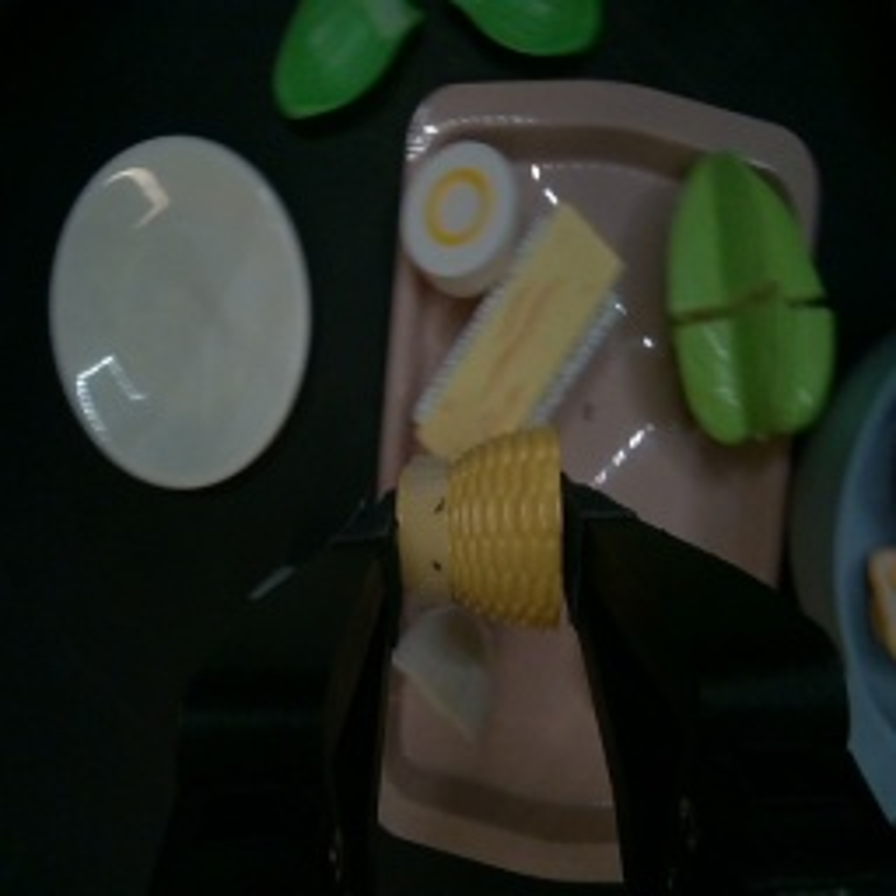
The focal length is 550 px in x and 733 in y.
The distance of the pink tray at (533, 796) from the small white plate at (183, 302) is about 21 cm.
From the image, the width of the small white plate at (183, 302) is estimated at 11 cm.
